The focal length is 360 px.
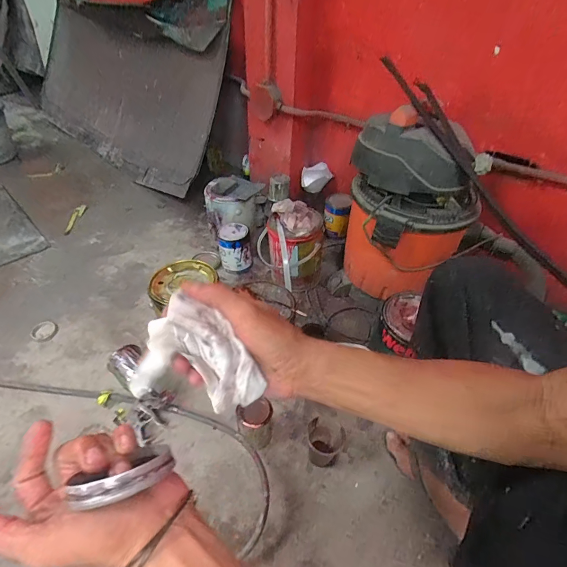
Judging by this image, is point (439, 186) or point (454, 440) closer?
point (454, 440)

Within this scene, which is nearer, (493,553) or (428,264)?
(493,553)

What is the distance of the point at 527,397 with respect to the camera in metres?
0.319

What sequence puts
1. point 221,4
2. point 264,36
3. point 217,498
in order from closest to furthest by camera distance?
1. point 217,498
2. point 264,36
3. point 221,4

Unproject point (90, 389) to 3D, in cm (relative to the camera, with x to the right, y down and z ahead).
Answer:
(-46.0, 25.3, 85.5)

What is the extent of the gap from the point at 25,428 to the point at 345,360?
0.819m

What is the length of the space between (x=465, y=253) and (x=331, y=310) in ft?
1.289

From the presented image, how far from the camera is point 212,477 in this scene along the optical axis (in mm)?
732

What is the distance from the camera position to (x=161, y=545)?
0.804ft

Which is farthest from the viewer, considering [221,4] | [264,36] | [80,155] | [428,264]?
[80,155]

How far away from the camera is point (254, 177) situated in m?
1.585

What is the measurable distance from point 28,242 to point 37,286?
284 millimetres

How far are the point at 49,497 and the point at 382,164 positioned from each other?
80.2cm

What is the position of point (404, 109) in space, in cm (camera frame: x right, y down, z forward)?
(25.8, -37.0, 76.3)

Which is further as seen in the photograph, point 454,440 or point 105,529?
point 454,440

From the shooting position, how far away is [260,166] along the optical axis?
1.494 metres

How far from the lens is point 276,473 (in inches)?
29.01

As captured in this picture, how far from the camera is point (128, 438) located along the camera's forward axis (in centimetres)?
30.2

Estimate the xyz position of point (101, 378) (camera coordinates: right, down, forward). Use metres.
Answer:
(-0.444, 0.232, 0.873)

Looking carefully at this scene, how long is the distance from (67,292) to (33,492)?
0.983 meters

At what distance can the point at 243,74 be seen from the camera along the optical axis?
4.364 feet

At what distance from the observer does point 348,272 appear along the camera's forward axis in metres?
1.077

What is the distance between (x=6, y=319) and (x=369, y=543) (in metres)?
1.096
